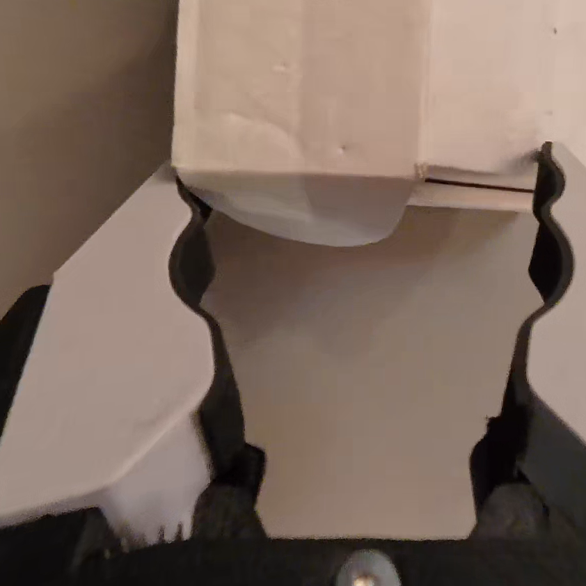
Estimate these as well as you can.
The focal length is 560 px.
Input: Going by depth from the camera, is the point at 38,211 the nearer one relative to the point at 198,62?
Output: no
Input: Which one is more distant from the lens: the point at 584,147 or the point at 180,448?
Output: the point at 584,147
Input: What's the 3D distance the point at 56,312 to the point at 180,448? Roughly is fine.
Output: roughly 0.03 m
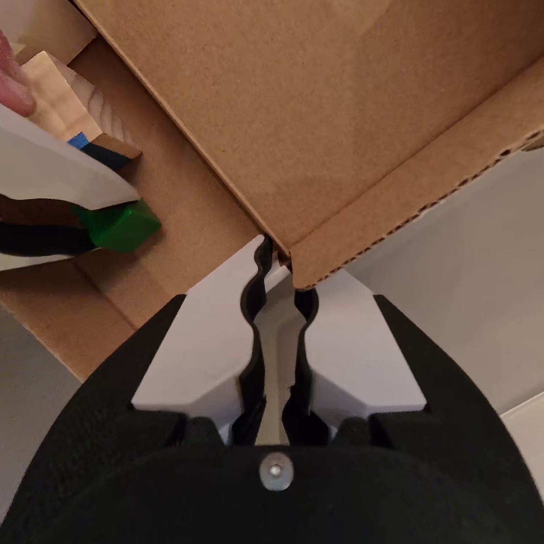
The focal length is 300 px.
Input: Going by depth from the camera, is the point at 58,501 the nearer one relative to the point at 442,120?
Output: yes
Input: Which one is more distant from the lens: the point at 272,253 or the point at 491,87?
Output: the point at 272,253
Input: What's the 3D distance the point at 391,44 to the point at 442,120? Roughly is fine.
Output: roughly 0.03 m
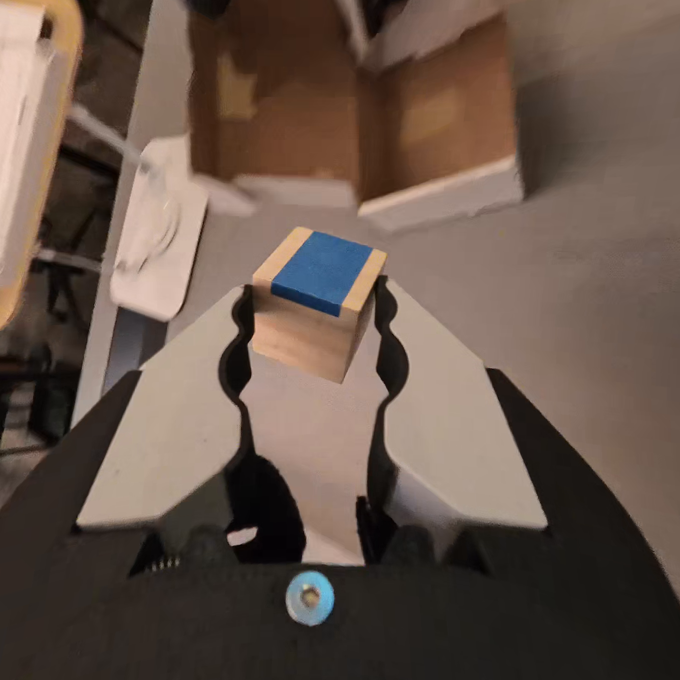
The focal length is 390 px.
Input: Going by depth from the camera, is the point at 93,104 the nearer one relative to the point at 498,48?
Output: no
Input: Which one is more distant from the lens: the point at 463,103 or the point at 211,168?
Output: the point at 463,103
Input: What's the 3D distance the point at 490,15 to the point at 302,488? Roughly is fine.
Output: roughly 0.41 m
